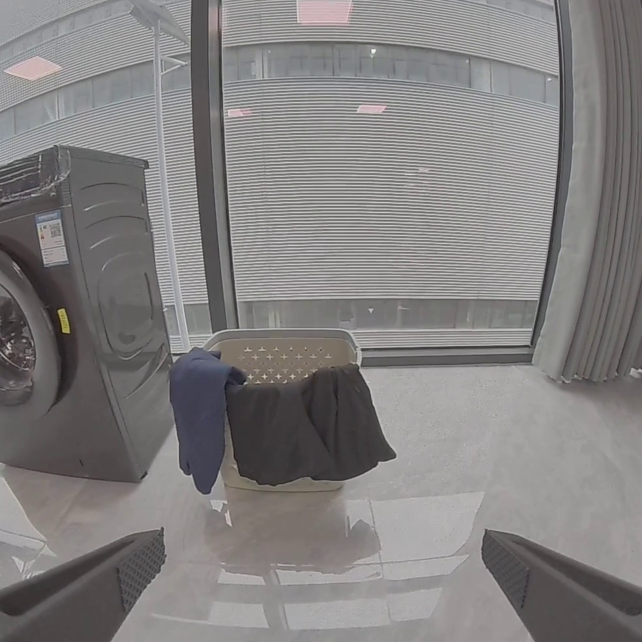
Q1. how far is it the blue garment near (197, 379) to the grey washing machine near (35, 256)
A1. Approximately 44 cm.

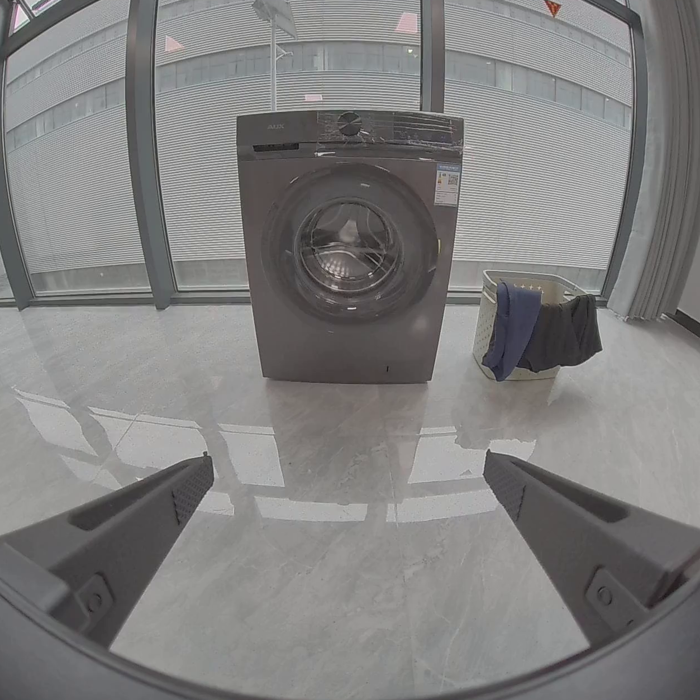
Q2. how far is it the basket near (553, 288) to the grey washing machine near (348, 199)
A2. Approximately 93 cm.

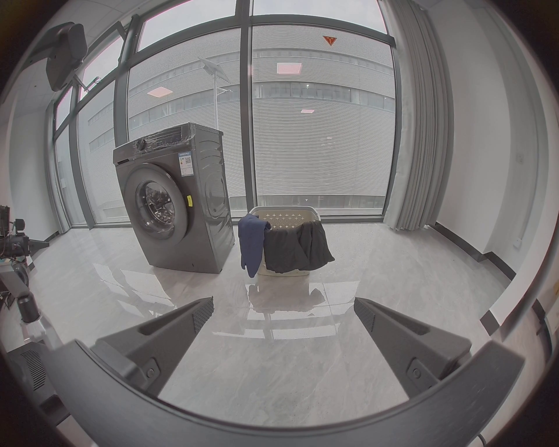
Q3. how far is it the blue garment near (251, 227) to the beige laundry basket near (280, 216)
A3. Approximately 31 cm.

